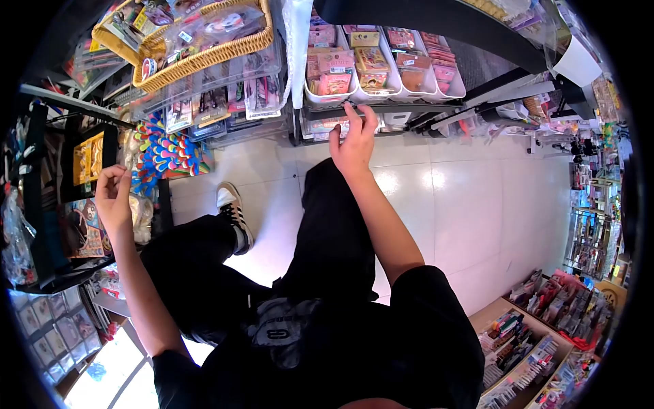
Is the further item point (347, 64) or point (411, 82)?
point (411, 82)

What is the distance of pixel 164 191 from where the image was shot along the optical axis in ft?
2.251

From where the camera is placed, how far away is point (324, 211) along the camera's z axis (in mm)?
513

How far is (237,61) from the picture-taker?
35.3cm

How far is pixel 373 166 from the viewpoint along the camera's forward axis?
88.3 centimetres

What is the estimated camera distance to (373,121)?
0.348 metres

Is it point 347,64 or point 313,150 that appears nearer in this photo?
point 347,64

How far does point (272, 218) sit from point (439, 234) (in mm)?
796

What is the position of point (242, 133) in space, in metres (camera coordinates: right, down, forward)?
(-0.293, -0.284, 0.742)

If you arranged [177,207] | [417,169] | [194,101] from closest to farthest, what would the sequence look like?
[194,101], [177,207], [417,169]

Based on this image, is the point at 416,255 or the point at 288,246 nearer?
the point at 416,255

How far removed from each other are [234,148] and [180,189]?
0.307 metres

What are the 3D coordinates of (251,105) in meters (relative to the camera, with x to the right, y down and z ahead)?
(-0.130, -0.198, 0.363)

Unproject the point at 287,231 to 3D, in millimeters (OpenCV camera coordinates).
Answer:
(-123, 99, 825)

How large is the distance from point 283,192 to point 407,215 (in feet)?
1.876

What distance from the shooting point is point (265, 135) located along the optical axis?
75.7 centimetres

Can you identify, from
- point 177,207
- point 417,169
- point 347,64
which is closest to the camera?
point 347,64

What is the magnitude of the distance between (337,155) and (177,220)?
0.782m

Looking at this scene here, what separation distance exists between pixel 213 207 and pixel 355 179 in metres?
0.627

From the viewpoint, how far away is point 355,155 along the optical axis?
40.3cm

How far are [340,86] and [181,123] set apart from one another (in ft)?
1.104

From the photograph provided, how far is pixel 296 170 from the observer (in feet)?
2.657

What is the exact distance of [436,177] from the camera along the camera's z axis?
86.8cm
